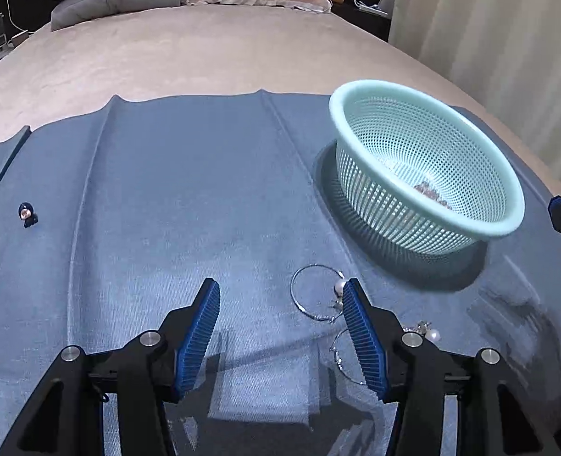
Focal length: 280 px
<question>Could you estimate how far the point at (x=356, y=381) is from the camera (millimetres)?</question>
<answer>158 millimetres</answer>
<question>Q: distance between the point at (x=295, y=276) and the point at (x=148, y=150) (millimetres)?</question>
<answer>178 millimetres</answer>
<question>So how far away from us is the point at (x=148, y=131) in this picture (millimetres)?</question>
<answer>257 millimetres</answer>
<question>How far off is the point at (x=137, y=25) from the point at (x=356, y=381) (millimetres)?</question>
<answer>924 millimetres</answer>
<question>Estimate how far from the lens the point at (x=486, y=167) is. In millimetres, please.</question>
<answer>246 millimetres</answer>
<question>does the point at (x=148, y=150) sit further than 310 millimetres away from the lens
(Y/N)</question>
<answer>N</answer>
